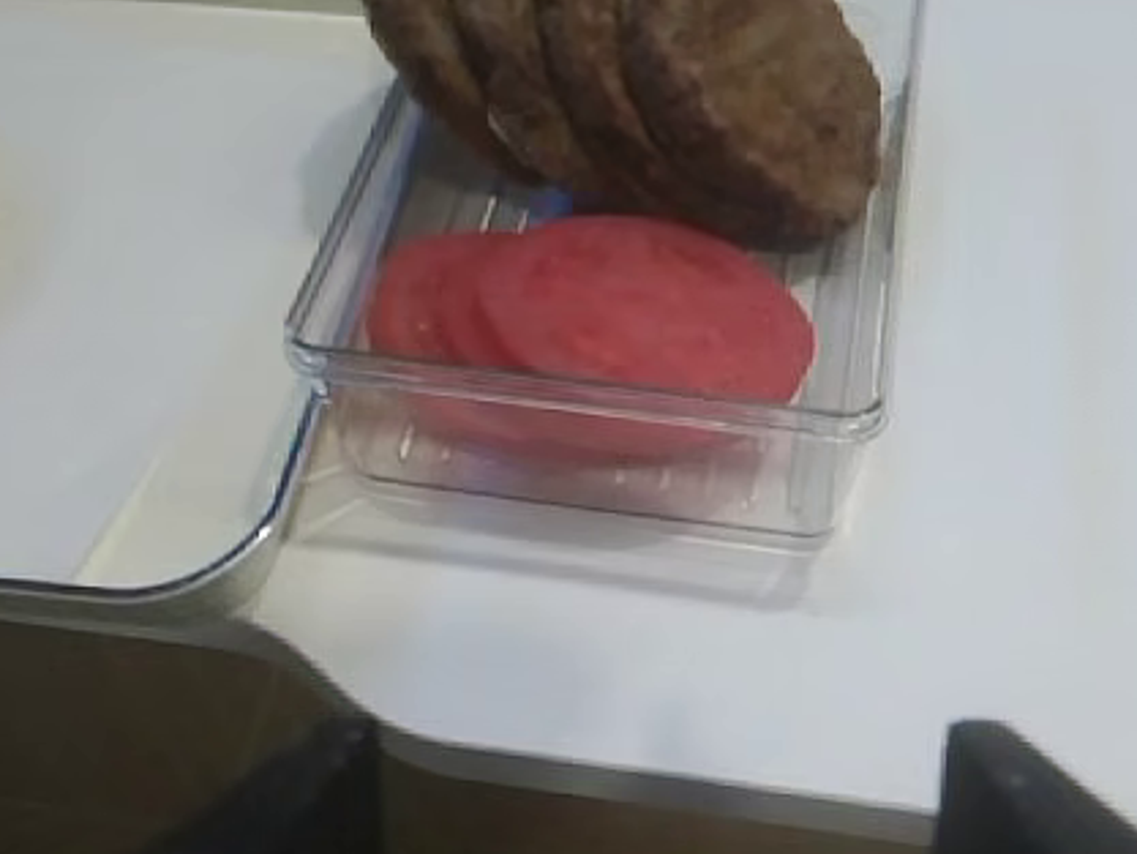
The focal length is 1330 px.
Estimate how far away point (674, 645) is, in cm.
30.2
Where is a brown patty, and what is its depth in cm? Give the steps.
Position in the image: (753, 85)
Endpoints: (628, 1), (879, 150)
Span in the image = sqrt((879 - 628)**2 + (150 - 1)**2) = 292 px
Physical span ~ 8.2 cm
Distance = focal length * physical span / span in the image = 1330 * 8.2 / 292 = 37.3 cm
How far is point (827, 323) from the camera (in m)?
0.359
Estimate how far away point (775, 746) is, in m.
0.288
